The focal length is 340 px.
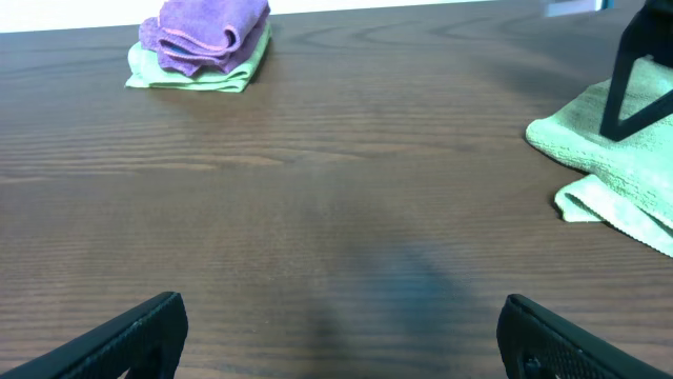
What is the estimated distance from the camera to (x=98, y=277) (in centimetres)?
24.5

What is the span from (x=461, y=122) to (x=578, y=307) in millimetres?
195

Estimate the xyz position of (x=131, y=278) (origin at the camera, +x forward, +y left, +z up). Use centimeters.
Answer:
(24.4, 14.8, -6.3)

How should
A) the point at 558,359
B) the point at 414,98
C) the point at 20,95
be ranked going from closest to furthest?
1. the point at 558,359
2. the point at 414,98
3. the point at 20,95

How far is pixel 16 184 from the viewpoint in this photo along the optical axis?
311 millimetres

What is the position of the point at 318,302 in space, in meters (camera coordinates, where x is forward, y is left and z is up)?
(0.227, 0.013, -0.074)

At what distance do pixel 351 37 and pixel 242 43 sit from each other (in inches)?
6.58

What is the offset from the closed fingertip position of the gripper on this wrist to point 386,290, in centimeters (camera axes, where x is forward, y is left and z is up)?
(13.6, -3.4, -3.3)

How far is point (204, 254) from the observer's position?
255 millimetres

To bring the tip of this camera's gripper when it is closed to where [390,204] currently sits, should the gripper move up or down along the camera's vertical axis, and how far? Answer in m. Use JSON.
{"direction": "up", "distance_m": 0.022}

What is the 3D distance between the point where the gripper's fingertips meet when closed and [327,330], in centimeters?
13.2

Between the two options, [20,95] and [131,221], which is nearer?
[131,221]

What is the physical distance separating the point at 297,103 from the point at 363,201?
0.517 ft

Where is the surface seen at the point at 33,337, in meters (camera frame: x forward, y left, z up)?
(0.218, 0.196, -0.094)

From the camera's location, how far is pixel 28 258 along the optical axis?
0.26 metres

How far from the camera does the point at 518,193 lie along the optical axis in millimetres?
282

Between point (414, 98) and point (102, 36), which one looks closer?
point (414, 98)

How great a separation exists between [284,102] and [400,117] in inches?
5.09

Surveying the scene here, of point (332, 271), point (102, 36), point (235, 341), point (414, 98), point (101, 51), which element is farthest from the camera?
point (102, 36)

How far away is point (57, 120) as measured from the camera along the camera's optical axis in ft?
1.24

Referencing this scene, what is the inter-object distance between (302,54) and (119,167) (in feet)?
0.87

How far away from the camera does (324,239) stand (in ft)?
0.85

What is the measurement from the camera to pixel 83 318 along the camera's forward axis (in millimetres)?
225

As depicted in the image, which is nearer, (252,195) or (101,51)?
(252,195)

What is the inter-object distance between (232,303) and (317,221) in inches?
3.38

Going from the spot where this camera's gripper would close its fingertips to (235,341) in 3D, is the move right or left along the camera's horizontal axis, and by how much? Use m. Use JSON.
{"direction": "left", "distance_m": 0.063}

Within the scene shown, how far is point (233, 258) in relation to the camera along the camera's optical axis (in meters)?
0.25
